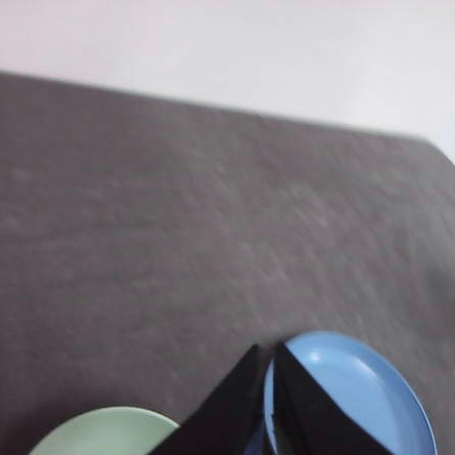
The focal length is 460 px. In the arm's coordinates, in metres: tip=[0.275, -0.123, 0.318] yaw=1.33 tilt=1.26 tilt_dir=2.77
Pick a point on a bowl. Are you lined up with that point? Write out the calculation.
Bowl: at (92, 450)
Where the gripper would land, going straight down: below the picture
Offset right in the picture ~ -0.029 m
Offset up in the picture ~ 0.096 m
Picture right, in the arm's axes = (cos(yaw), sin(yaw)) = (cos(1.33), sin(1.33)) = (0.238, 0.971)
Picture up, in the arm's axes = (-sin(yaw), cos(yaw)) = (-0.971, 0.238)
Move = offset right * picture right + offset up * picture up = -0.029 * (0.238, 0.971) + 0.096 * (-0.971, 0.238) = (-0.100, -0.005) m
Goal = tip + move = (0.275, -0.123) + (-0.100, -0.005) = (0.175, -0.128) m
Length of the move = sqrt((-0.100)**2 + (-0.005)**2) = 0.100 m
Lined up (within 0.02 m)? 0.100 >= 0.02, so no
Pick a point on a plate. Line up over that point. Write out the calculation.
Plate: at (364, 404)
Where the gripper would land, going straight down: below the picture
Offset right in the picture ~ 0.235 m
Offset up in the picture ~ 0.208 m
Picture right, in the arm's axes = (cos(yaw), sin(yaw)) = (cos(1.33), sin(1.33)) = (0.238, 0.971)
Picture up, in the arm's axes = (-sin(yaw), cos(yaw)) = (-0.971, 0.238)
Move = offset right * picture right + offset up * picture up = 0.235 * (0.238, 0.971) + 0.208 * (-0.971, 0.238) = (-0.146, 0.278) m
Goal = tip + move = (0.275, -0.123) + (-0.146, 0.278) = (0.129, 0.155) m
Length of the move = sqrt((-0.146)**2 + 0.278**2) = 0.314 m
Lined up before moving (within 0.02 m)? 0.314 >= 0.02, so no
